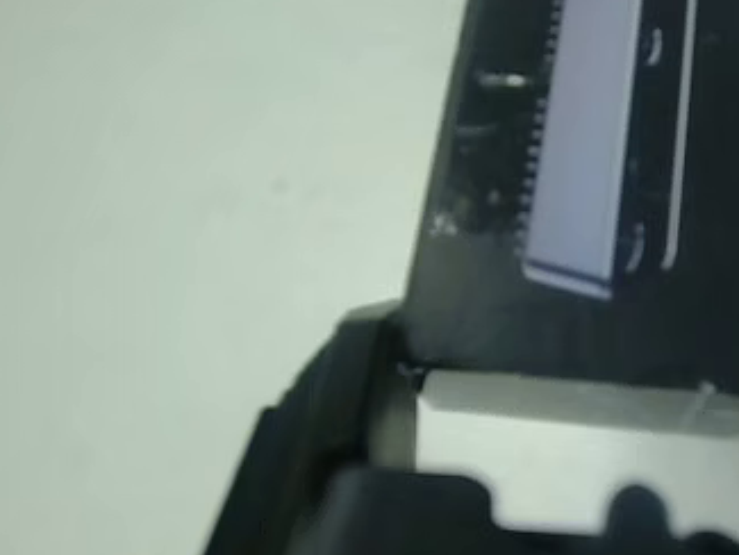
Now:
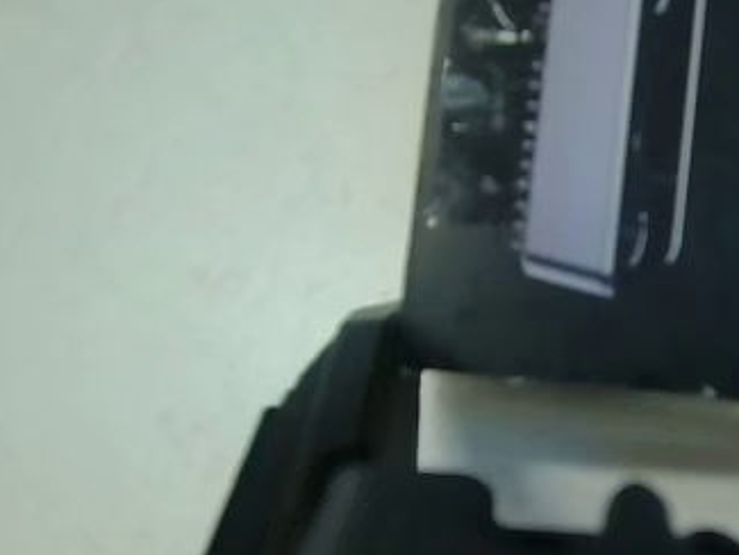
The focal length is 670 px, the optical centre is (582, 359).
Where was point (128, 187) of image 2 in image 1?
hidden
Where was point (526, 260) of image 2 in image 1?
moved
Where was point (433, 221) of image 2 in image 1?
moved
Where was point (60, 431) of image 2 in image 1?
hidden
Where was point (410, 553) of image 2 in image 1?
on the gripper
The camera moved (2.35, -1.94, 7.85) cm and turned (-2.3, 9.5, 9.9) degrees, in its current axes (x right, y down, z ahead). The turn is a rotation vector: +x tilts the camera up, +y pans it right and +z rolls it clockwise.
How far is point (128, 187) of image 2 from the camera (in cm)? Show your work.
In image 1: hidden, so can't triangulate
Estimated depth: about 14.6 cm
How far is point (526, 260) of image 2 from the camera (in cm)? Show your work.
In image 1: it moved, so can't triangulate
Estimated depth: about 9.7 cm
